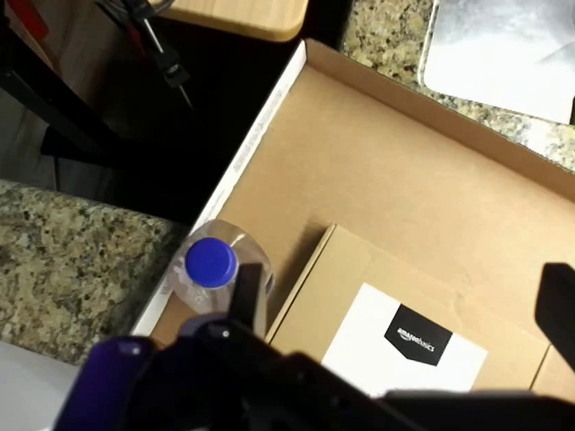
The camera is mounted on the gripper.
- the depth at the metal sink at (507, 63)? In cm, please. Just the number.
= 53.8
- Is the breadth of the blue cap at (211, 263) smaller than 7.5 cm?
= Yes.
- Let me check the distance from the metal sink at (507, 63) to the shallow cardboard tray at (369, 138). In cm, please. Just the number.
= 17.4
- depth check: the shallow cardboard tray at (369, 138) vs the blue cap at (211, 263), which is farther
= shallow cardboard tray
- How far from the camera would you say the flat brown box at (314, 305) is? In cm, please. Just the number.
= 45.3
